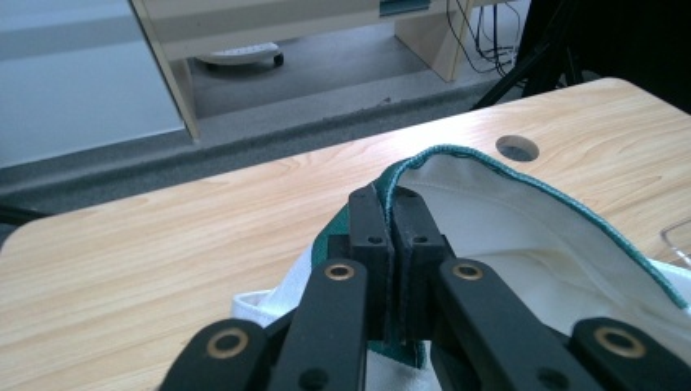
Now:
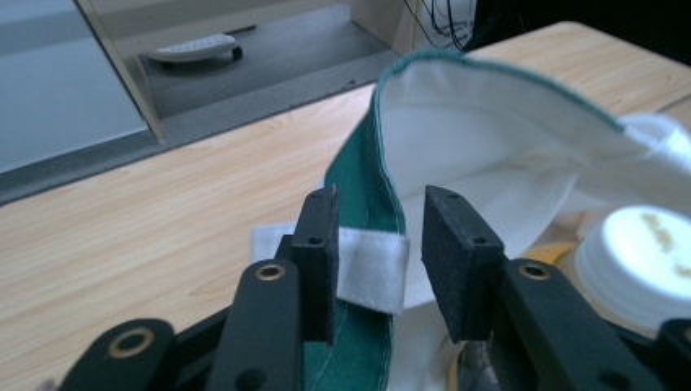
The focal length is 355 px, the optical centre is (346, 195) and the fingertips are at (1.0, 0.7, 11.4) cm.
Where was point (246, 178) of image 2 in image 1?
[256, 221]
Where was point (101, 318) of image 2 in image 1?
[97, 356]
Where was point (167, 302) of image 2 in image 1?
[160, 347]
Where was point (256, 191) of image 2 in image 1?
[263, 237]
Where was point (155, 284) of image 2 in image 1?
[152, 326]
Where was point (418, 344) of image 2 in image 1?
out of view
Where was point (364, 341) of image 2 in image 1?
out of view
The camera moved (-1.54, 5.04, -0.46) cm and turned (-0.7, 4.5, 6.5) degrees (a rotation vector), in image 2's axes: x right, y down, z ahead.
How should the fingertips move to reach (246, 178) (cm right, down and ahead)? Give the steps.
Same point in image 1: (256, 221)
Lens distortion: small
With the camera's turn undone = (256, 221) rotated by (0.7, -4.5, -6.5) degrees = (229, 229)
Disparity in y = 229 - 178 = 51 px
Pixels from centre = 229 - 195 = 34 px
Depth = (focal length × move down - pixels from centre × move ahead) / disparity = (355 × 5.04 - 34 × (-0.46)) / 51 = (1789.2 - (-15.64)) / 51 = 1804.84 / 51 = 35.4 cm
Right of the camera = (x - centre x) × depth / focal length = (246 - 346) × 35.4 / 355 = -10.0 cm
Down from the camera = (y - centre y) × depth / focal length = (178 - 195) × 35.4 / 355 = -1.7 cm
Offset = (right, down, depth) - fingertips = (-10.0, -1.7, 35.4) - (1.0, 0.7, 11.4) = (-11.0, -2.4, 24.0) cm
If I closed now, would that point be between the fingertips? no
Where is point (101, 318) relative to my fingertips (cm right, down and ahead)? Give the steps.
Same point in image 1: (97, 356)
Lens distortion: small
With the camera's turn undone = (97, 356) rotated by (0.7, -4.5, -6.5) degrees = (76, 390)
Disparity in y = 390 - 318 = 72 px
Pixels from centre = 390 - 195 = 195 px
Depth = (focal length × move down - pixels from centre × move ahead) / disparity = (355 × 5.04 - 195 × (-0.46)) / 72 = (1789.2 - (-89.7)) / 72 = 1878.9 / 72 = 26.1 cm
Right of the camera ≈ -18.2 cm
Down from the camera ≈ 9.1 cm
Offset = (right, down, depth) - fingertips = (-18.2, 9.1, 26.1) - (1.0, 0.7, 11.4) = (-19.2, 8.4, 14.7) cm
If I closed now, would that point be between the fingertips? no
